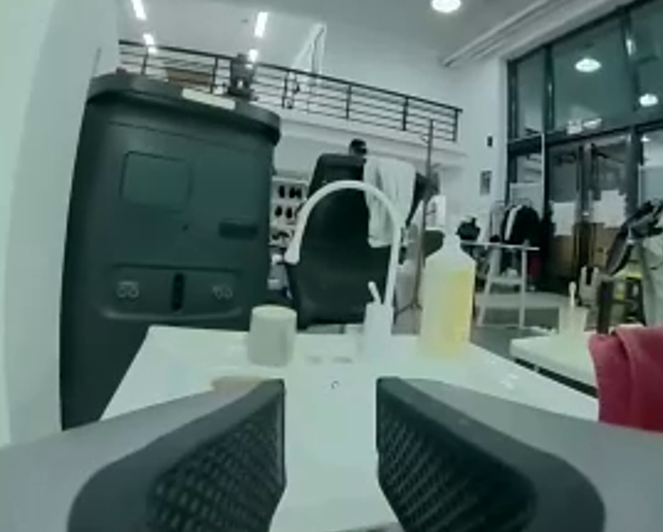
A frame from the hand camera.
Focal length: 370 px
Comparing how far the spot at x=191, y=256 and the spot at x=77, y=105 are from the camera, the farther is the spot at x=191, y=256.
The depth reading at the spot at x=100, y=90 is 70cm.
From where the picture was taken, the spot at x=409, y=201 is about 130cm away.
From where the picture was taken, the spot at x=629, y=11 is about 418cm away.
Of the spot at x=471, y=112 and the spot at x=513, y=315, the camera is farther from the spot at x=471, y=112.
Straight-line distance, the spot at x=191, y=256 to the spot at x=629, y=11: 724cm.
